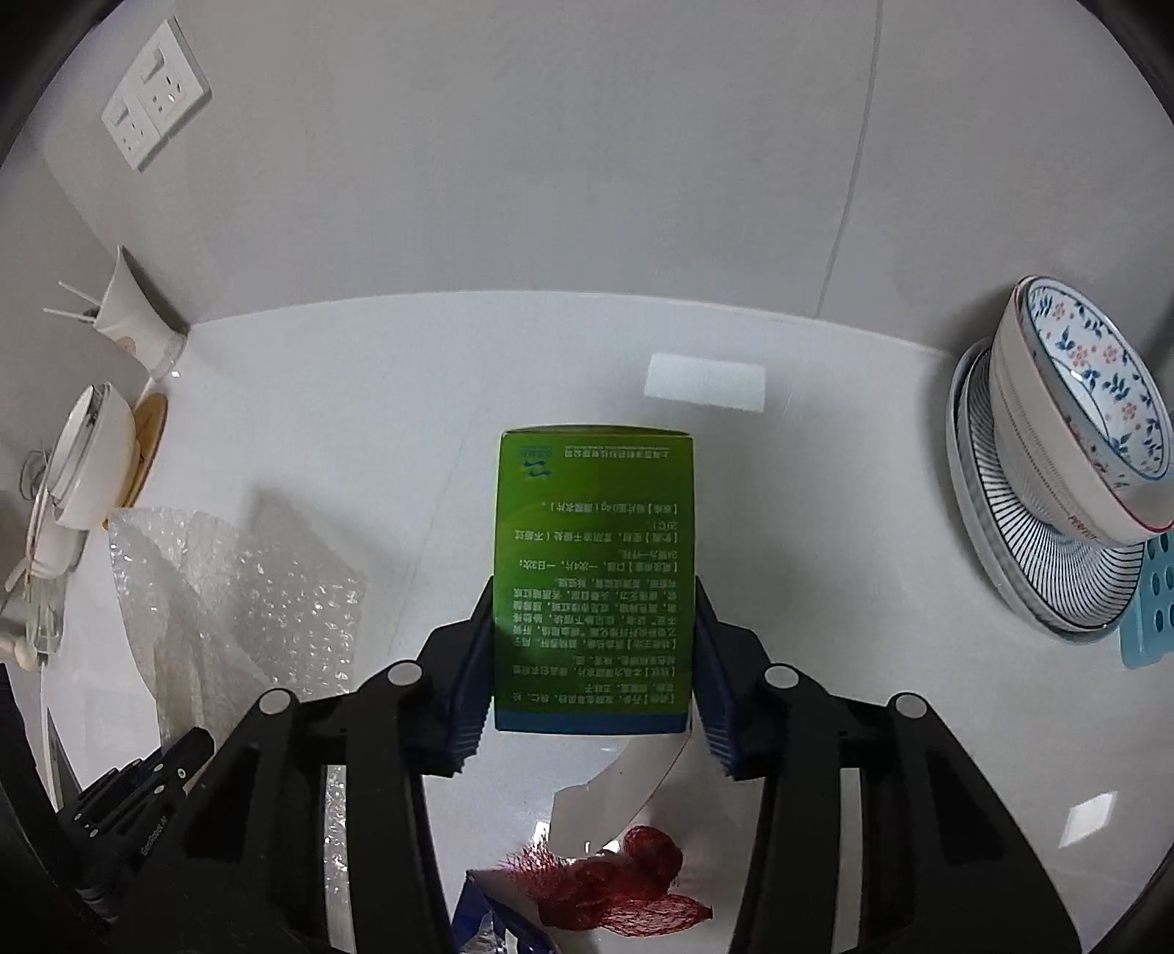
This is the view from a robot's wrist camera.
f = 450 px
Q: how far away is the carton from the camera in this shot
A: 9.7 cm
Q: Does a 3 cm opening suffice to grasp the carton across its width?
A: no
